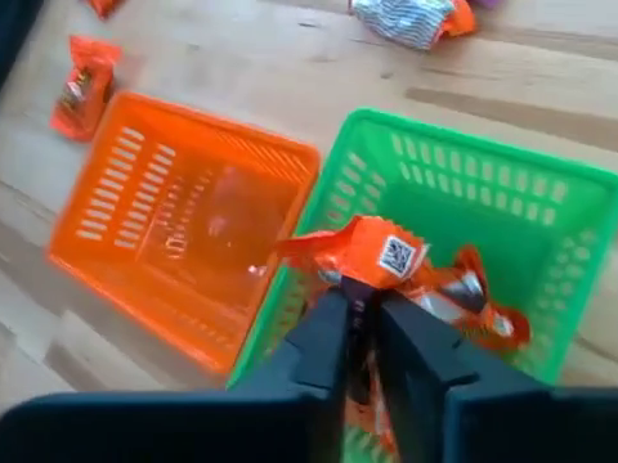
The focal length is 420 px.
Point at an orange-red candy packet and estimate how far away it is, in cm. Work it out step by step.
Location: (95, 55)
Opposite edges: (69, 138), (97, 40)
Size in pixels = sqrt((97 - 69)^2 + (138 - 40)^2) = 102 px
Actual size ≈ 8.4 cm
Depth = focal length * actual size / size in pixels = 420 * 8.4 / 102 = 34.6 cm
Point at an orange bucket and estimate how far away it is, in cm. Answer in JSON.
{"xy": [193, 187], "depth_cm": 28.8}
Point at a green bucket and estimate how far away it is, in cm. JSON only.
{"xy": [474, 190], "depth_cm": 20.0}
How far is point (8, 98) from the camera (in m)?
0.41
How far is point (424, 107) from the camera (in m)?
0.24
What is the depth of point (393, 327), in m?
0.08
